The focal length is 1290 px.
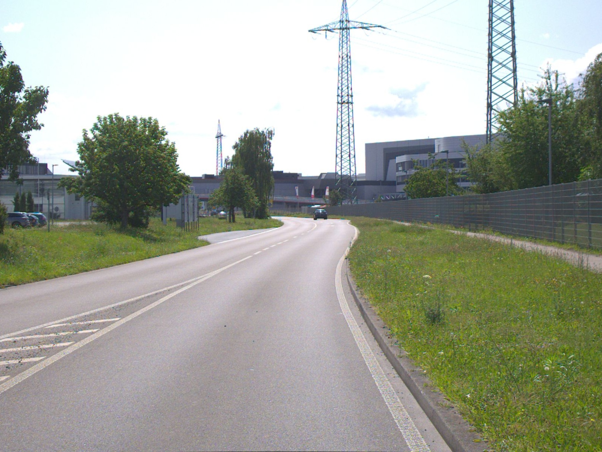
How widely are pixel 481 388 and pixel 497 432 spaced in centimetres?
190

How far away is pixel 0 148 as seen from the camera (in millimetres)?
42262

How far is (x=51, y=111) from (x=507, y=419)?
35.6m

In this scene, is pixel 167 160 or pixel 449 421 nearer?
pixel 449 421

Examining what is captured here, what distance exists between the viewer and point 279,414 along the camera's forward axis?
9650 mm

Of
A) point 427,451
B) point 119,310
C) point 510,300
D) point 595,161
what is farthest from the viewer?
point 595,161

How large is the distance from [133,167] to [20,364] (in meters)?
53.2

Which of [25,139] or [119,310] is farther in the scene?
[25,139]

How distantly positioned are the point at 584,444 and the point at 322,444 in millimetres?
1827

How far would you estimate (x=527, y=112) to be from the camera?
6286cm

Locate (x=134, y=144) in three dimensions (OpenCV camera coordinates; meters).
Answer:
(-8.56, -4.17, 65.97)

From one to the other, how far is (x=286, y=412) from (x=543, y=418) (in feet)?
7.54

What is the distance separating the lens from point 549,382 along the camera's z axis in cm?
992

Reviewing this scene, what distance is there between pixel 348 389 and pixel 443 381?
3.16 ft

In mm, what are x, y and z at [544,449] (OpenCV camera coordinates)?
(1356, 1233, 7192)

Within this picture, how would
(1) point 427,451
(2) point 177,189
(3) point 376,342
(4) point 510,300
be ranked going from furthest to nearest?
(2) point 177,189, (4) point 510,300, (3) point 376,342, (1) point 427,451

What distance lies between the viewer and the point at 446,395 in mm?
9772

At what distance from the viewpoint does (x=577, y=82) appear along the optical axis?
62.8 meters

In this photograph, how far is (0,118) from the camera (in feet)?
135

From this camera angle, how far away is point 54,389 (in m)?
11.0

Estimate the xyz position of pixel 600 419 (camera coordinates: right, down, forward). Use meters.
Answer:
(1.94, 1.24, 8.38)

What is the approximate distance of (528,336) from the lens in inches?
527

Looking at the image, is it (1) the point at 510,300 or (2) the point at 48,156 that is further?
(2) the point at 48,156
